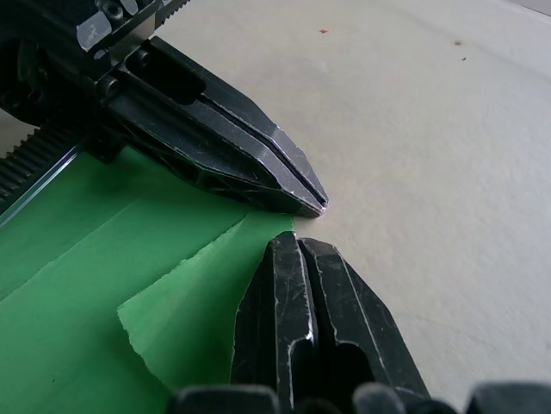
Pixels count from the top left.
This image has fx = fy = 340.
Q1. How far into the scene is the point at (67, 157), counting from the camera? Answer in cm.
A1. 10.0 cm

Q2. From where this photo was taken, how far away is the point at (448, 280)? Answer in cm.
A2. 9.8 cm

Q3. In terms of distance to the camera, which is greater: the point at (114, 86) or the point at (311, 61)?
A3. The point at (311, 61)

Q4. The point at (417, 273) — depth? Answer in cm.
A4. 10.0 cm

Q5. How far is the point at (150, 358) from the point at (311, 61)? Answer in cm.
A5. 13.3 cm

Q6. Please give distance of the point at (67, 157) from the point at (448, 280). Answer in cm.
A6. 11.9 cm

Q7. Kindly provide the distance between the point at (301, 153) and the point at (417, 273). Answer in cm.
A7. 5.0 cm

